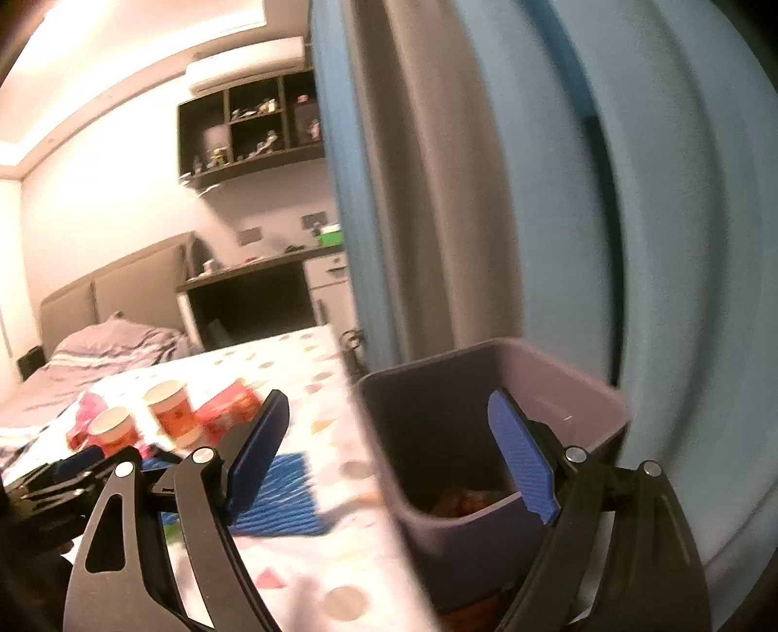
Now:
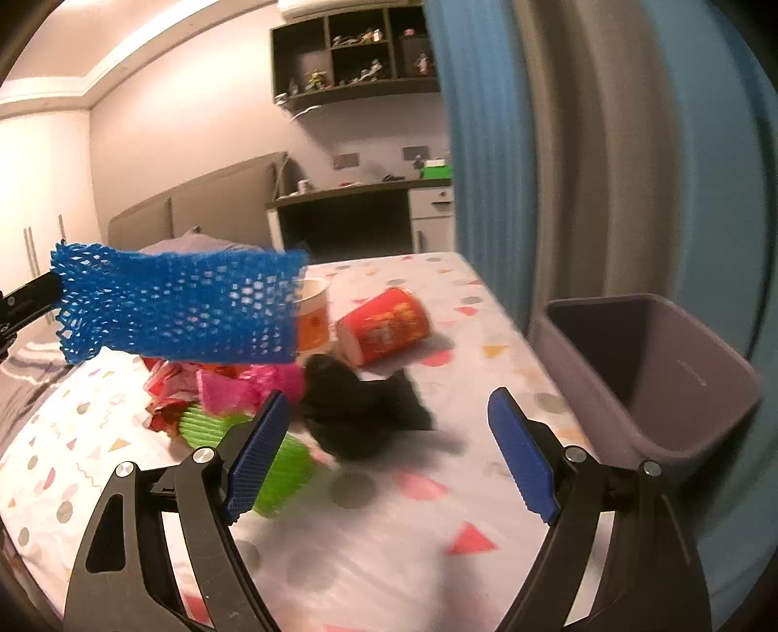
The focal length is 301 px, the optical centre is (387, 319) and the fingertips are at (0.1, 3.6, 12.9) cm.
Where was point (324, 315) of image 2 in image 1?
[186, 408]
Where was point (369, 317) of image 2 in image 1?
[215, 408]
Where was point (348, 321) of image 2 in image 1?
[200, 412]
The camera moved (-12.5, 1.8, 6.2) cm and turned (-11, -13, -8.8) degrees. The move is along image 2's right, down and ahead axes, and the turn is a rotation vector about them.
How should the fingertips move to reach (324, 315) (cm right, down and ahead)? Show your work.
Same point in image 1: (186, 408)
Lens distortion: too large to triangulate
Depth ≈ 31.6 cm
Right of the camera = (x - centre x) * depth / focal length = (324 - 387) * 31.6 / 301 = -6.6 cm
Down from the camera = (y - centre y) * depth / focal length = (315 - 319) * 31.6 / 301 = -0.4 cm
From the fingertips = (right, down, depth) - fingertips = (-6.6, -0.4, 31.6) - (0.1, 3.6, 12.9) = (-6.7, -4.0, 18.7) cm
Would closing now pinch that exact spot? no
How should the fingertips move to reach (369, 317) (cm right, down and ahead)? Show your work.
Same point in image 1: (215, 408)
Lens distortion: too large to triangulate
Depth ≈ 30.3 cm
Right of the camera = (x - centre x) * depth / focal length = (369 - 387) * 30.3 / 301 = -1.8 cm
Down from the camera = (y - centre y) * depth / focal length = (317 - 319) * 30.3 / 301 = -0.2 cm
From the fingertips = (right, down, depth) - fingertips = (-1.8, -0.2, 30.3) - (0.1, 3.6, 12.9) = (-1.9, -3.8, 17.4) cm
Would closing now pinch that exact spot? no
